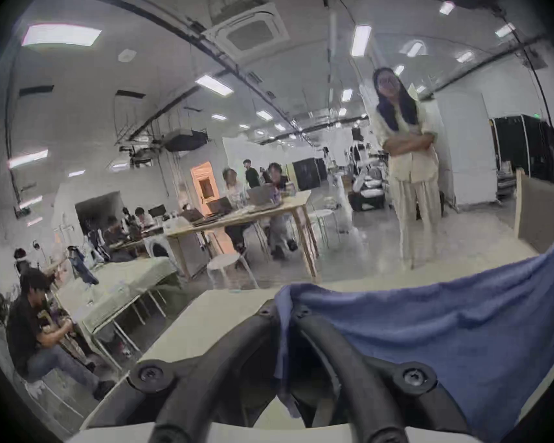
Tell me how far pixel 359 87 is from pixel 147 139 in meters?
7.61

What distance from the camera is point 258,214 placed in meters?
1.59

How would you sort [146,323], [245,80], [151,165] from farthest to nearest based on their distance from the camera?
[151,165] → [245,80] → [146,323]

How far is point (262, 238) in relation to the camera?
9.387ft

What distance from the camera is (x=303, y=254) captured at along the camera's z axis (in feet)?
7.39

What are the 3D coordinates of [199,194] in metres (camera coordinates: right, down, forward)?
(-3.064, -1.070, 6.888)

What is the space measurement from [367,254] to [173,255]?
2.34 m

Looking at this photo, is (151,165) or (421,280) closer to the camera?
(421,280)

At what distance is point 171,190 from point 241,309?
7.23 metres

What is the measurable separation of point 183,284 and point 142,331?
0.73 metres

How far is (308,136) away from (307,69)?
2.72 meters

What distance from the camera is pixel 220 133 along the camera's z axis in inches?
271.93

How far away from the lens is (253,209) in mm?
1824

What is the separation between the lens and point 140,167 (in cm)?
553.5

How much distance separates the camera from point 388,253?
169.7 cm

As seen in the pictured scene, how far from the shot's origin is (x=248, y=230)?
286.2 cm

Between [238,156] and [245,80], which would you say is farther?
[238,156]

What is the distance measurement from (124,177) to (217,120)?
4181 millimetres

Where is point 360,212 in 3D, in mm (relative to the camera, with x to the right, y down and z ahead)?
(1548, -171, 3207)

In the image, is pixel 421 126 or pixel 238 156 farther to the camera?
pixel 238 156

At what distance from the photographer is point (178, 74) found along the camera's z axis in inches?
124.07

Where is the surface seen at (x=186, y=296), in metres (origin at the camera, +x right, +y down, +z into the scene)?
(-1.100, 0.905, 1.933)

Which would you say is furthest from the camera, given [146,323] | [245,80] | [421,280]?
[245,80]
